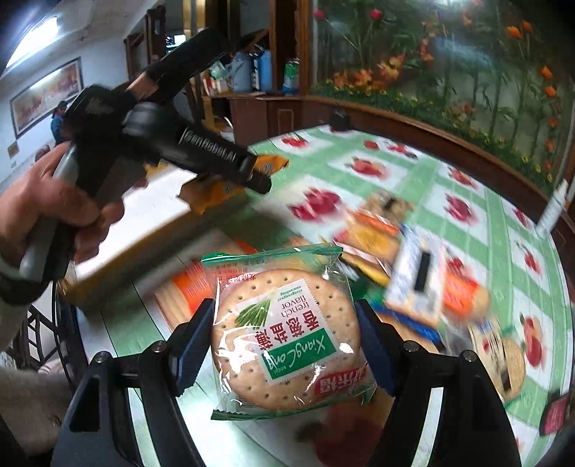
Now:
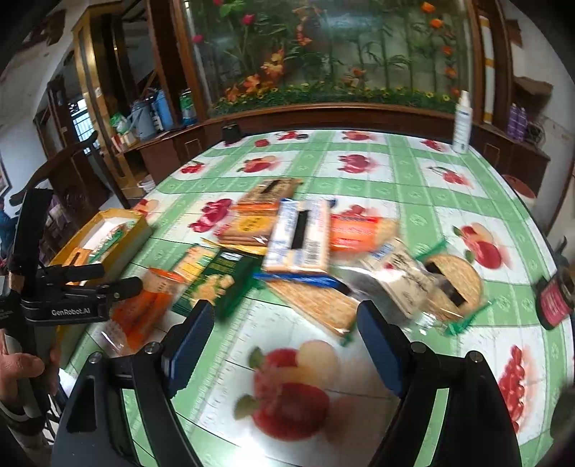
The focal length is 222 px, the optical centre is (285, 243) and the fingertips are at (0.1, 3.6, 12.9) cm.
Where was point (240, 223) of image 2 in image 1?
[360, 235]
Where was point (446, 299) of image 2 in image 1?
[500, 381]
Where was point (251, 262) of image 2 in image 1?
[362, 285]
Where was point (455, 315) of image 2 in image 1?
[501, 397]
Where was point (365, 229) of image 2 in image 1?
[466, 290]
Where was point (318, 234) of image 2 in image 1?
[438, 284]
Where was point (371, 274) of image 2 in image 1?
[471, 344]
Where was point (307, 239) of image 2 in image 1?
[428, 286]
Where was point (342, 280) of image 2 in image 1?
[444, 338]
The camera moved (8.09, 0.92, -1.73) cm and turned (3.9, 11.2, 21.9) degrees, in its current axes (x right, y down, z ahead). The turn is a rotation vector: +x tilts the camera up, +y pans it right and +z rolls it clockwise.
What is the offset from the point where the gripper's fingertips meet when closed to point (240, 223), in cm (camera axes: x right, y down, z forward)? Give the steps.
Match in image 1: (360, 235)
Lens distortion: small
With the camera's turn undone = (360, 235) rotated by (-3.9, -11.2, -21.9) degrees = (310, 232)
Shift in x = 310 − 240 = 70 px
Pixels from centre = 310 − 285 = 25 px
Depth = (focal length × move right − pixels from centre × move ahead) / shift = (222 × 8.09 − 25 × (-1.73)) / 70 = (1795.98 − (-43.25)) / 70 = 1839.23 / 70 = 26.3 cm
Right of the camera = (x − centre x) × depth / focal length = (240 − 285) × 26.3 / 222 = -5.3 cm
Down from the camera = (y − centre y) × depth / focal length = (223 − 243) × 26.3 / 222 = -2.4 cm
From the fingertips = (right, down, depth) − fingertips = (-5.3, -2.4, 26.3) − (0.1, 3.6, 12.9) = (-5.4, -6.0, 13.4) cm
Is that point where the fingertips would close? no
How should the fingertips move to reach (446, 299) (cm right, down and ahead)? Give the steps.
Match in image 1: (500, 381)
Lens distortion: too large to triangulate
Depth ≈ 15.5 cm
Right of the camera ≈ 14.3 cm
Down from the camera ≈ 5.0 cm
From the fingertips = (right, down, depth) − fingertips = (14.3, 5.0, 15.5) − (0.1, 3.6, 12.9) = (14.2, 1.4, 2.6) cm
Is that point where the fingertips would close? no
